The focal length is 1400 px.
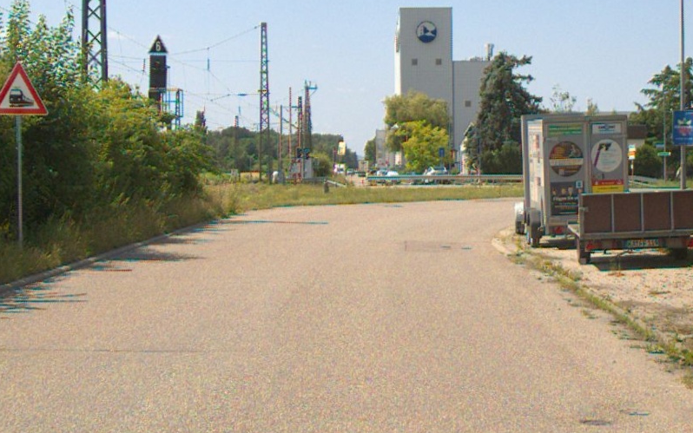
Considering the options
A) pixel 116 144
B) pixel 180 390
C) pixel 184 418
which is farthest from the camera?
pixel 116 144

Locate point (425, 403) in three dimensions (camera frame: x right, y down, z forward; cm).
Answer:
(51, 115, 908)

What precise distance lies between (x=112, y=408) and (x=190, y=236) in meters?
21.0

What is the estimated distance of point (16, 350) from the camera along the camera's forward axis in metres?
11.6

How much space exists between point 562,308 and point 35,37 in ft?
41.3

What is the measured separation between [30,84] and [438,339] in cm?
1044

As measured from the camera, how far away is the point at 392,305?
1542 cm

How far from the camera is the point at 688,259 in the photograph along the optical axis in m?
21.3

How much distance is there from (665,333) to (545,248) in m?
13.5

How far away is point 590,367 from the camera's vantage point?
1078cm

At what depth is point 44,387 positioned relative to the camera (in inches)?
381

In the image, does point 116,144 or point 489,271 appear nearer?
point 489,271

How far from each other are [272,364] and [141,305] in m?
4.92

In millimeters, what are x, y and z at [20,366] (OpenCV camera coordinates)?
(-2456, 1077, 10756)

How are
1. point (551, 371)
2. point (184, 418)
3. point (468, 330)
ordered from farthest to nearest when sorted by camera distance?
point (468, 330) > point (551, 371) > point (184, 418)

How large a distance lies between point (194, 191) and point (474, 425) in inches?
1264

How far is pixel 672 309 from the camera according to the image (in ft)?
49.4

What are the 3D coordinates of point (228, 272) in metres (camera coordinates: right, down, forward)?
(-1.67, 0.75, 19.99)

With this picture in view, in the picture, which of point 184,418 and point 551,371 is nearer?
point 184,418

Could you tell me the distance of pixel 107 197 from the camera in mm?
26975

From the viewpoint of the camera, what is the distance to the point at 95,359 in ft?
36.2

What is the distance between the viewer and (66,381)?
390 inches

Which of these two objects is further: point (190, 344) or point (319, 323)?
point (319, 323)
